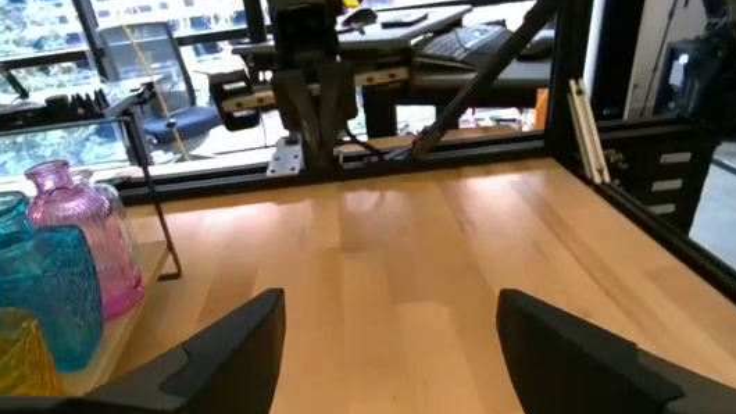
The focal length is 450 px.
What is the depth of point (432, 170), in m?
0.674
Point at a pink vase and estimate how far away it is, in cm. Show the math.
Position in the image: (68, 203)
Edges: (36, 165), (138, 300)
Apparent span = sqrt((138 - 36)**2 + (300 - 165)**2) = 169 px
True span ~ 13.2 cm
Depth = focal length * true span / apparent span = 450 * 13.2 / 169 = 35.1 cm
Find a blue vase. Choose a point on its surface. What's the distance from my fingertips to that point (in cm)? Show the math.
Where the fingertips would meet: pixel (390, 307), depth ~ 11.0 cm
Blue vase: pixel (31, 264), depth ~ 27.6 cm
Forward = object depth - fingertip depth = 27.6 - 11.0 = 16.6 cm
Right of the fingertips ~ -20.6 cm
Down from the fingertips ~ 0.3 cm
Total distance = sqrt(forward**2 + right**2 + down**2) = sqrt(16.6**2 + (-20.6)**2 + 0.3**2) = 26.5 cm
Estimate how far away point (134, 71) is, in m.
2.924
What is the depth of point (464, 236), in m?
0.506
